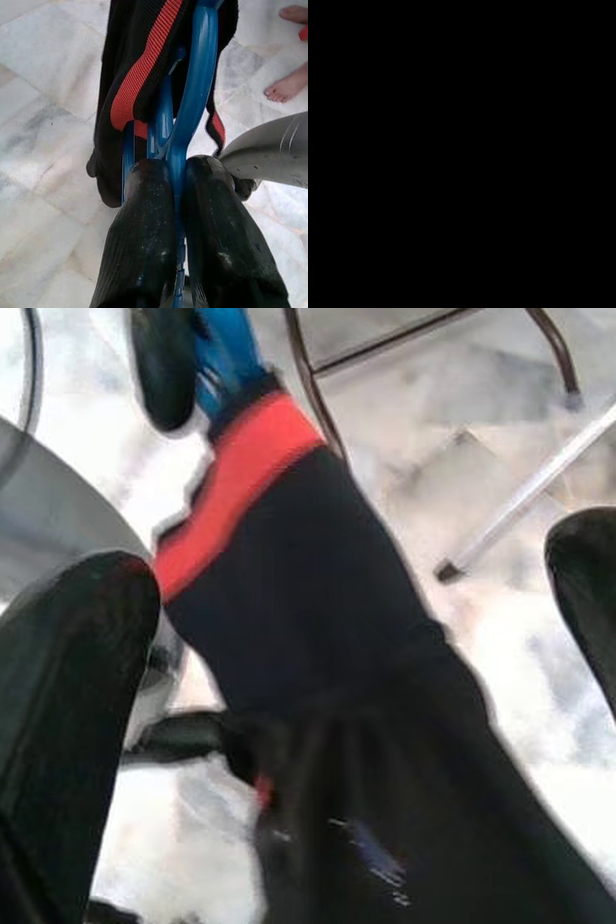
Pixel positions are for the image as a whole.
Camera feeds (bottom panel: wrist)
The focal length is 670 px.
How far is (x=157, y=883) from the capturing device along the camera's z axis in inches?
31.24

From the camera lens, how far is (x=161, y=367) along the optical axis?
215mm

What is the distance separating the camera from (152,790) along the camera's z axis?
0.856 metres

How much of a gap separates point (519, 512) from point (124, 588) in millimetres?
889

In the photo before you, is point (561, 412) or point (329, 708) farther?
point (561, 412)

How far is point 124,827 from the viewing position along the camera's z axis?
834 millimetres

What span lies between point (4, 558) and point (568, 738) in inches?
30.04

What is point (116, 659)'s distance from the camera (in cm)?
8.4

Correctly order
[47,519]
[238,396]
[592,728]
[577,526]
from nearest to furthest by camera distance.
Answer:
[577,526]
[238,396]
[47,519]
[592,728]

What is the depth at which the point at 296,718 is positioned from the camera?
0.229 meters

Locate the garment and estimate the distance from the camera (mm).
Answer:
[334,733], 218 mm

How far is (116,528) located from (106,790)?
0.348 meters

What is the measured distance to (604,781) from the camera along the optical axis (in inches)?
33.75

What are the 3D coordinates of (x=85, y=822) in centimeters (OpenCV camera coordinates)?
(-2.5, 2.3, 7.3)

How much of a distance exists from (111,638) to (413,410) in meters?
1.133

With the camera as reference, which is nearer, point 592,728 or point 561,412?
point 592,728

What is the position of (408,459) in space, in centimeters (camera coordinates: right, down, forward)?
(16.4, -25.6, 109.1)

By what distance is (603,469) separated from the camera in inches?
42.56
